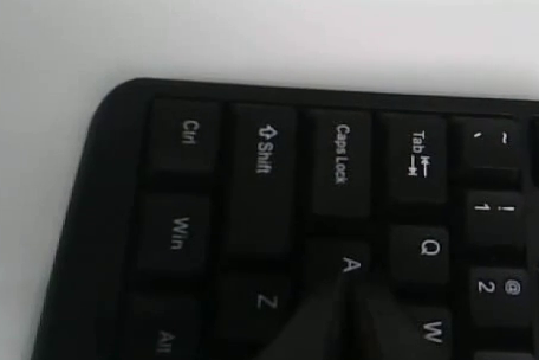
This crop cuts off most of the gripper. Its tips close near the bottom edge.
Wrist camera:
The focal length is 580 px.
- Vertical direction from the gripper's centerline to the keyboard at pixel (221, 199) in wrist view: up
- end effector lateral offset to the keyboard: left by 3.0 cm
